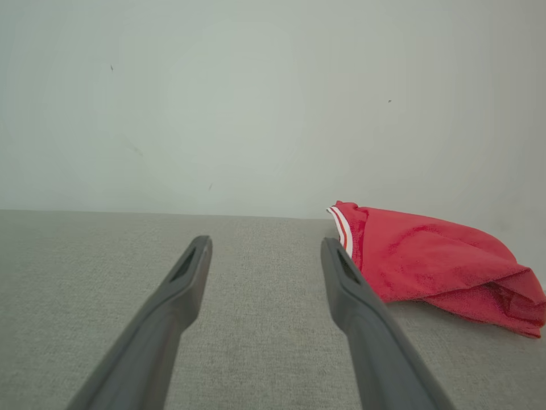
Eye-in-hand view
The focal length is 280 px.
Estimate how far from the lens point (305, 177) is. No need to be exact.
0.63 metres
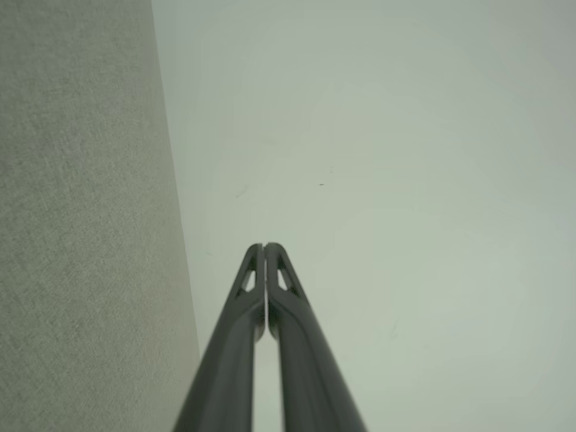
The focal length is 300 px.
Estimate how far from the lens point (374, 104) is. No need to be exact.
0.49 metres
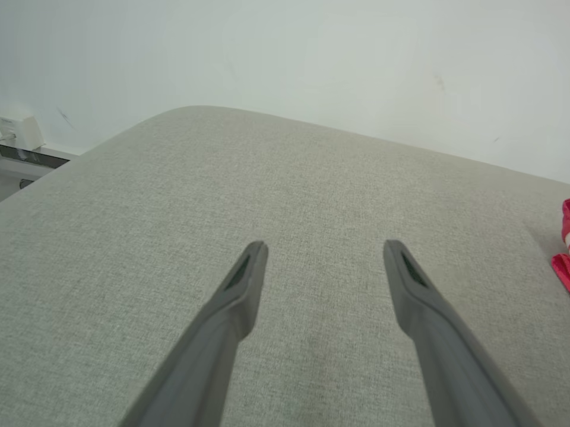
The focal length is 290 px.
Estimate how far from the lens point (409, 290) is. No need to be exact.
0.07 metres
